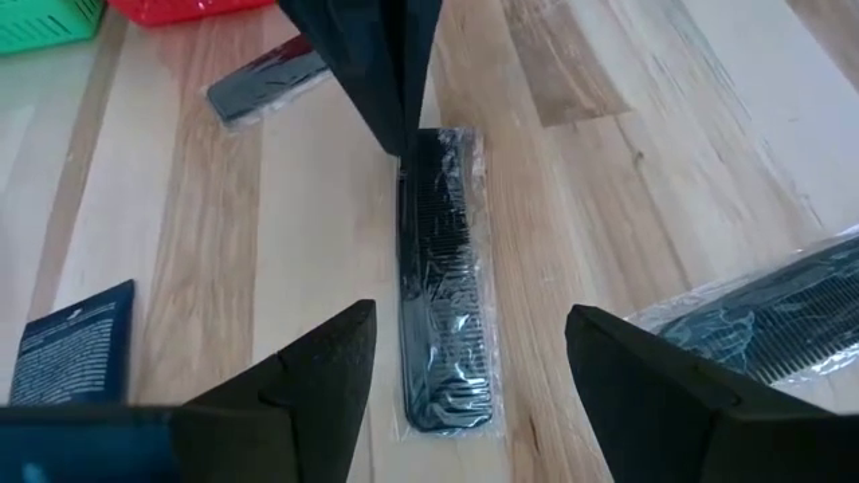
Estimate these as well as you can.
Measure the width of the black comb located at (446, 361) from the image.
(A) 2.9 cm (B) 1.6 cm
A
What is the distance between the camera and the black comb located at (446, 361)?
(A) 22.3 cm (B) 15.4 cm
B
